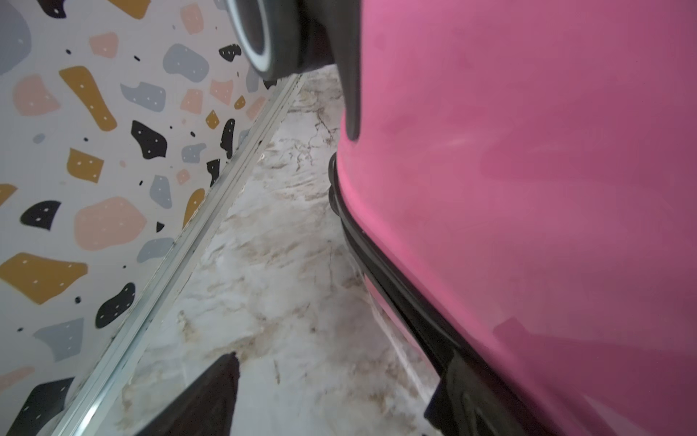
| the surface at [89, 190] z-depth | 0.237 m |
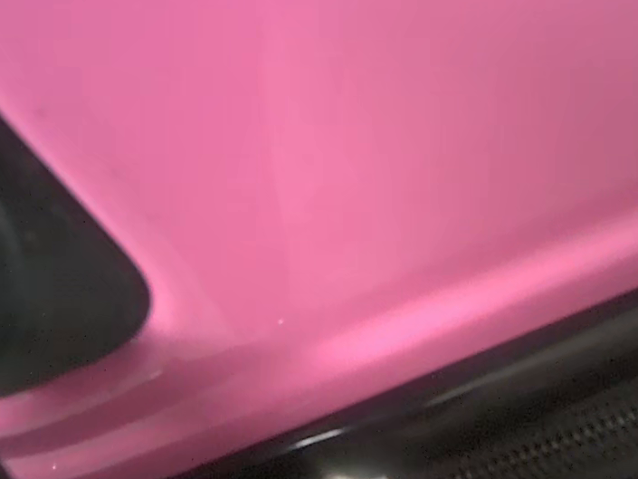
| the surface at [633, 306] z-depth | 0.087 m |
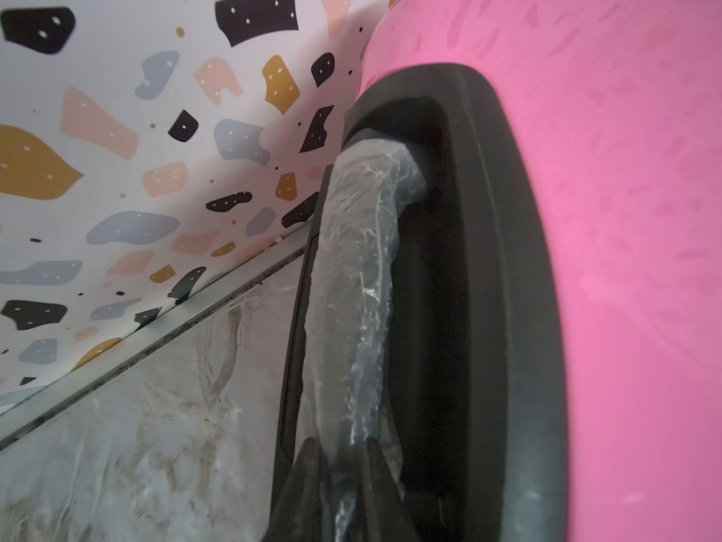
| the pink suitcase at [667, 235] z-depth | 0.081 m |
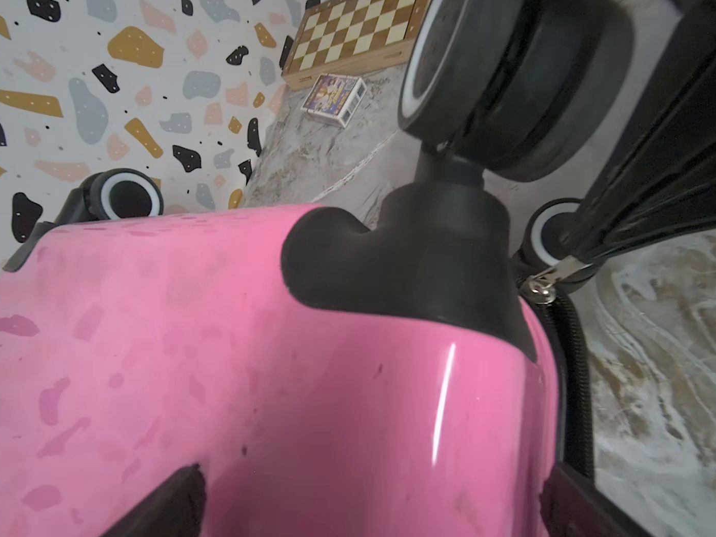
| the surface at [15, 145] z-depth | 0.393 m |
